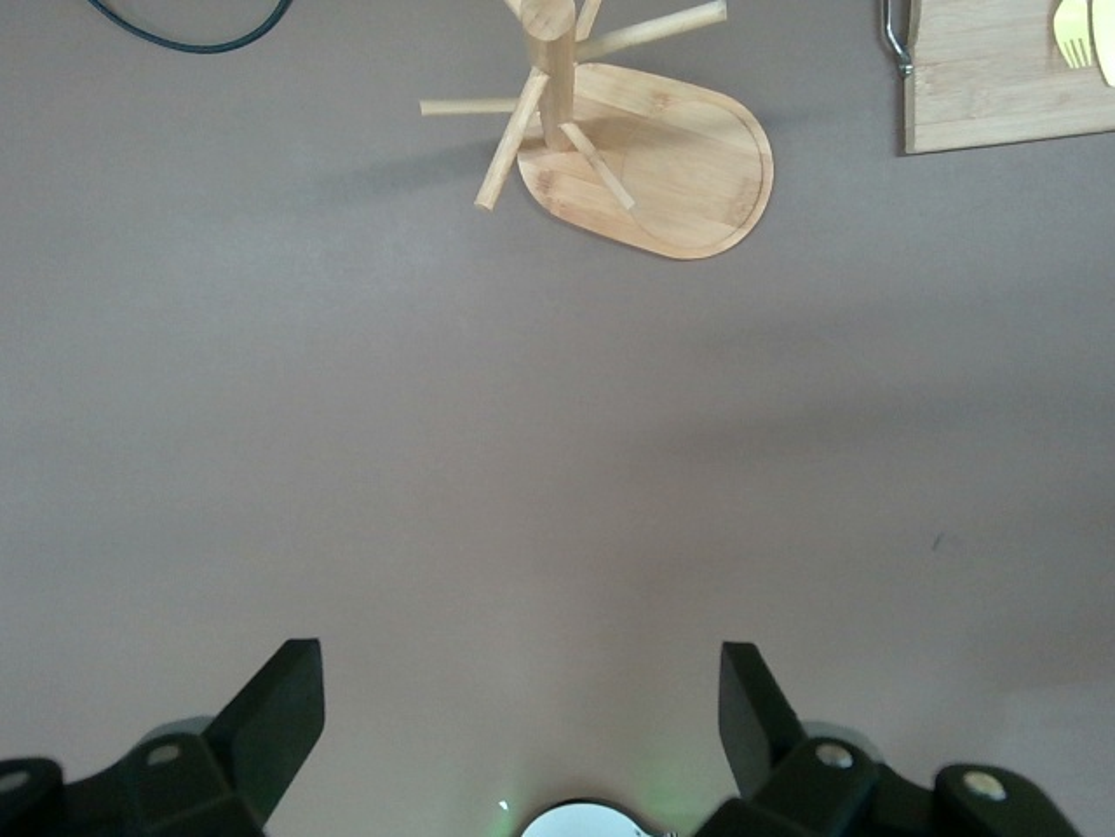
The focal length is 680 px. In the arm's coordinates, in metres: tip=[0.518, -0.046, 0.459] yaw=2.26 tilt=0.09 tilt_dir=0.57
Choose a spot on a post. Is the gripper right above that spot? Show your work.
Post: at (547, 47)
Spot straight below the gripper: (557, 402)
Error right in the picture ≈ 0.006 m
Error up in the picture ≈ 0.207 m
Picture right, in the arm's axes = (cos(yaw), sin(yaw)) = (cos(2.26), sin(2.26)) = (-0.636, 0.772)
Picture up, in the arm's axes = (-sin(yaw), cos(yaw)) = (-0.772, -0.636)
Move = error right × picture right + error up × picture up = 0.006 × (-0.636, 0.772) + 0.207 × (-0.772, -0.636) = (-0.164, -0.127) m
Goal = tip + move = (0.518, -0.046) + (-0.164, -0.127) = (0.354, -0.173) m
Distance to move = √((-0.164)² + (-0.127)²) = 0.207 m
Lined up (within 0.02 m)? 0.207 ≥ 0.02, so no
